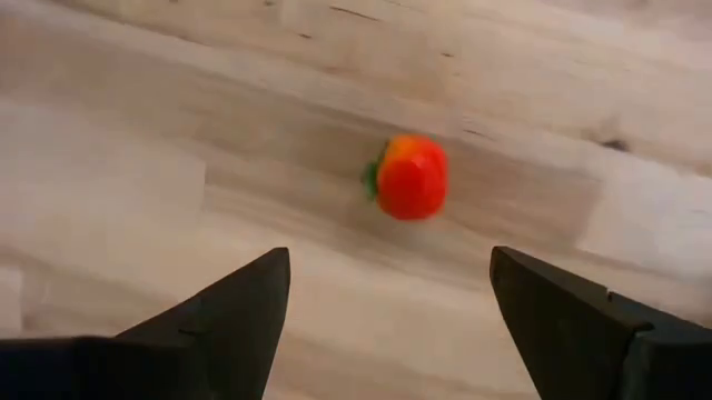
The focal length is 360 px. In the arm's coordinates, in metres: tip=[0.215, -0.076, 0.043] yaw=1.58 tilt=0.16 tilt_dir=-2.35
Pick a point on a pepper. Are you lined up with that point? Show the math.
Pepper: pixel (406, 176)
Where the gripper would land: (400, 212)
Error right in the image ≈ 0.001 m
Error up in the image ≈ 0.022 m
Image right, in the arm's axes = (cos(yaw), sin(yaw)) = (cos(1.58), sin(1.58)) = (-0.009, 1.000)
Image up, in the arm's axes = (-sin(yaw), cos(yaw)) = (-1.000, -0.009)
Move = error right * image right + error up * image up = 0.001 * (-0.009, 1.000) + 0.022 * (-1.000, -0.009) = (-0.022, 0.001) m
Goal = tip + move = (0.215, -0.076) + (-0.022, 0.001) = (0.193, -0.075) m
Distance to move = sqrt((-0.022)^2 + 0.001^2) = 0.022 m
Lined up (within 0.02 m)? 0.022 >= 0.02, so no
